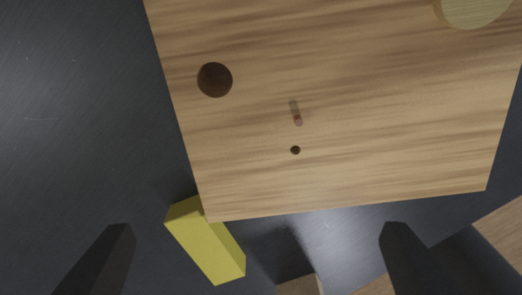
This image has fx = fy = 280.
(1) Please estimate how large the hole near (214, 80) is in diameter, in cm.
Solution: 2.0 cm
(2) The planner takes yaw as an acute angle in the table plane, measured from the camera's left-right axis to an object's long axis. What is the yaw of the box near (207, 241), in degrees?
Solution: 65 deg
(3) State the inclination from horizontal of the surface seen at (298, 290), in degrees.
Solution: 90 deg
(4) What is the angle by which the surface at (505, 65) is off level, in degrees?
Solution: 0 deg
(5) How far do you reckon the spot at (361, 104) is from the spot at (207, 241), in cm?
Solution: 16.6 cm
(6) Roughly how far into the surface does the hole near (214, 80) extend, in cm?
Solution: 3.5 cm
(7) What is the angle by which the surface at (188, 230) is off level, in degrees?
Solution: 0 deg
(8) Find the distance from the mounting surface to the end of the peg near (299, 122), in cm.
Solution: 0.7 cm
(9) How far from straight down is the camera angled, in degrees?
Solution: 28 deg
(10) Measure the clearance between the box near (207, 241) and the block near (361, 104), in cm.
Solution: 1.2 cm
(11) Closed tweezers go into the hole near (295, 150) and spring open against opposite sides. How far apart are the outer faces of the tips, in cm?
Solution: 0.7 cm
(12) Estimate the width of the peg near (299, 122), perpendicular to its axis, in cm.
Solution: 0.5 cm
